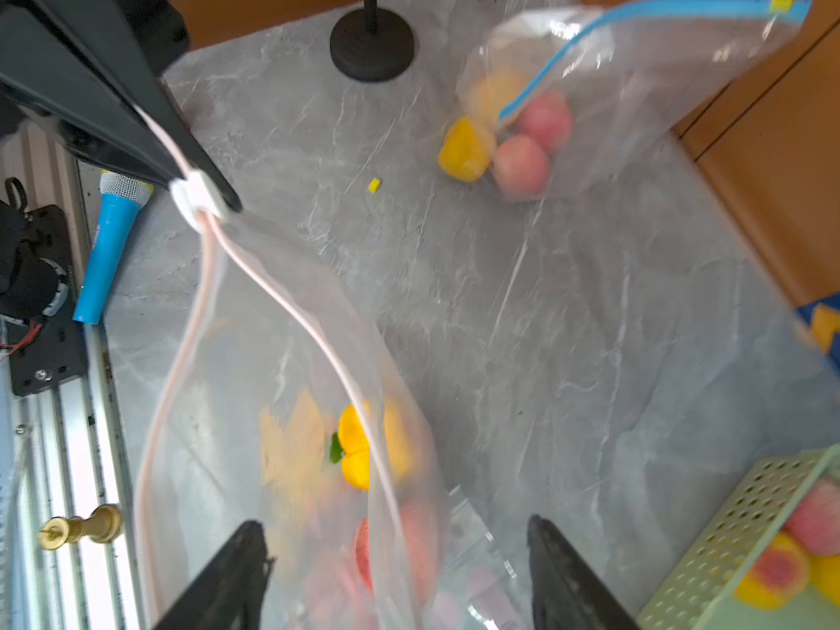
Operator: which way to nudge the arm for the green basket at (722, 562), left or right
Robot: right
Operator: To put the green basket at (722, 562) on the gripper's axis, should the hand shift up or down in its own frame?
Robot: down
